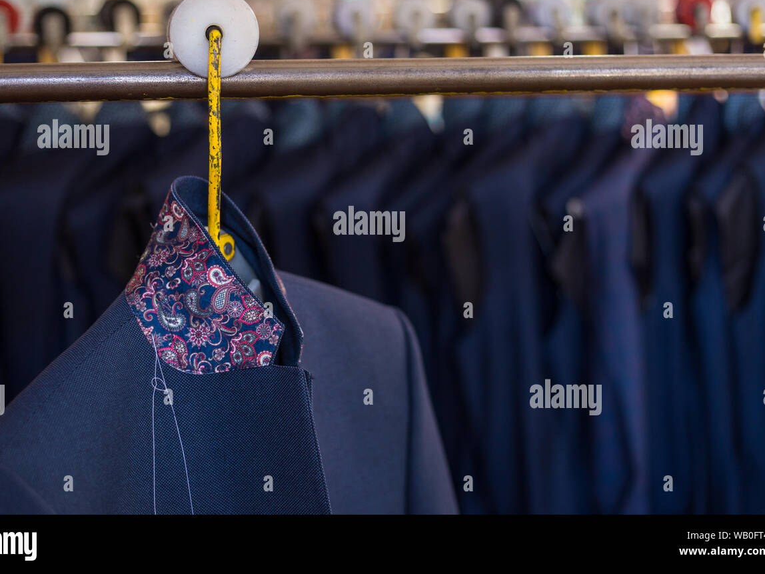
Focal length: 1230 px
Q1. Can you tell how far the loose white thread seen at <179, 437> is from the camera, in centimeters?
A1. 88.3 cm

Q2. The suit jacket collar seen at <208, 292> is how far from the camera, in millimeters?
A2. 861 mm

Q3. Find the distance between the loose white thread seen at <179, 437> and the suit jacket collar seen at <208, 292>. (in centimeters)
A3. 10.9 cm

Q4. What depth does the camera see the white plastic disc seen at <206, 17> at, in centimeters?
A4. 87.3 cm

